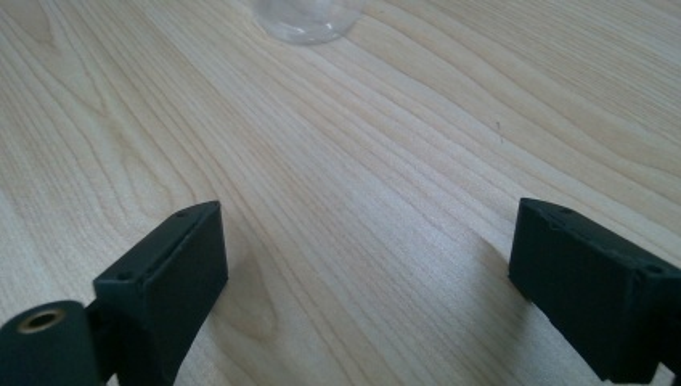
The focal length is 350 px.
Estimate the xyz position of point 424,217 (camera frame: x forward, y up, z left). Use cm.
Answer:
(11.4, -0.8, -2.8)

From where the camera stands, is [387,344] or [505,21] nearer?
[387,344]

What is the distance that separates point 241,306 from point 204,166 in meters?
0.050

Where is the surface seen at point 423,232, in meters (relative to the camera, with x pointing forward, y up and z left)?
(0.112, -0.013, -0.027)

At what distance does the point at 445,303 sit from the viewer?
102 mm

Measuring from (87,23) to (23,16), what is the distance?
1.16 inches

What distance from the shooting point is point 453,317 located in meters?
0.100

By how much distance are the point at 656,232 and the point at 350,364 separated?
4.02 inches

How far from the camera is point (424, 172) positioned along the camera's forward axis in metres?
0.118

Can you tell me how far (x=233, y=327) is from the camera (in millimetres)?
99

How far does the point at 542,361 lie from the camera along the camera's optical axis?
94 millimetres

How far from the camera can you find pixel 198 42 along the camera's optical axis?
14.8 cm

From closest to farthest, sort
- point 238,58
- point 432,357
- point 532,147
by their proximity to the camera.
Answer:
1. point 432,357
2. point 532,147
3. point 238,58

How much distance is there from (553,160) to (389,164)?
57 mm

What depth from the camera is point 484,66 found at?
141 millimetres

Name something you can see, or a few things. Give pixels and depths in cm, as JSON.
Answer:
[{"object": "cup", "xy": [305, 18], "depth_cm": 15.5}]

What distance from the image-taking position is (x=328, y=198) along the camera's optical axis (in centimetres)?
11.7

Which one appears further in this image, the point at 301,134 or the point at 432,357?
the point at 301,134
